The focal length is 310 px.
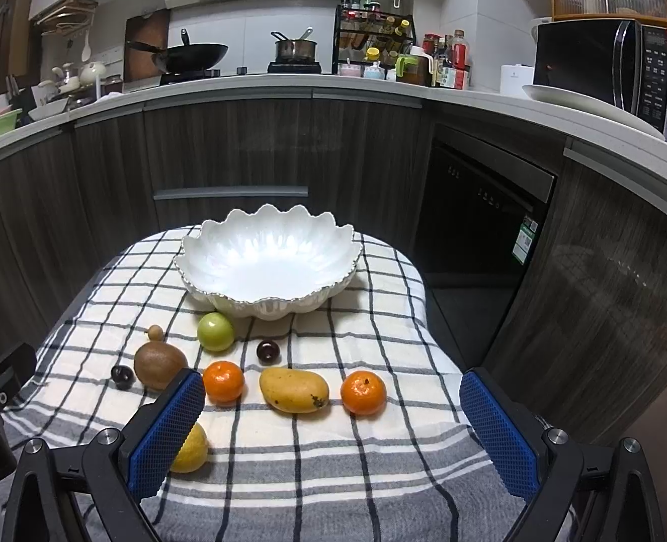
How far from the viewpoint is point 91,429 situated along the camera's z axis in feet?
0.75

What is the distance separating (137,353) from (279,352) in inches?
6.66

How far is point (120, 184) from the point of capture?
951mm

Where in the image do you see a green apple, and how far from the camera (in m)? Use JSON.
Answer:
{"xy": [216, 331], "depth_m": 0.345}

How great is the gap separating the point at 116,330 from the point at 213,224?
0.821 feet

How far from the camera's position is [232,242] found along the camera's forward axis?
0.54 meters

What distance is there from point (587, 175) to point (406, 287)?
346 millimetres

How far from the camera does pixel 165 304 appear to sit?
0.43 meters

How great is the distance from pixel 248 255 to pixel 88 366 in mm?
331

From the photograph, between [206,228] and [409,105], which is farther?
[409,105]

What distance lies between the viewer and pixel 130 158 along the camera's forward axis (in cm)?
90.2

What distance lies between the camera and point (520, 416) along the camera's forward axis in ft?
0.23

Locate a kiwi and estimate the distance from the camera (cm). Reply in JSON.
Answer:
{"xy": [159, 365], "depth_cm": 28.1}

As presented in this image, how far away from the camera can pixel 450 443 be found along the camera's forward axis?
26.1 cm

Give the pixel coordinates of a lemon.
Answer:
[188,450]

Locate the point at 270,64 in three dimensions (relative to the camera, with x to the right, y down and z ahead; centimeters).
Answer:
(-23.4, -77.3, 95.7)

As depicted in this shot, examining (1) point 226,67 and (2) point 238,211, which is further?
(1) point 226,67

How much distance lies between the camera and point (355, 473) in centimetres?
24.2

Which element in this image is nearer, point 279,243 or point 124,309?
point 124,309

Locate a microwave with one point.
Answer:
(598, 61)

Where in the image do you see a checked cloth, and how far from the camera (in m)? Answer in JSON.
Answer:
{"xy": [327, 486], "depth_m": 0.229}

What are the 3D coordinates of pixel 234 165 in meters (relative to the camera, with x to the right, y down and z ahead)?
(-0.333, -0.360, 0.972)

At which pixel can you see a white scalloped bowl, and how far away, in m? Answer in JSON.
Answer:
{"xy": [269, 260], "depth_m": 0.540}
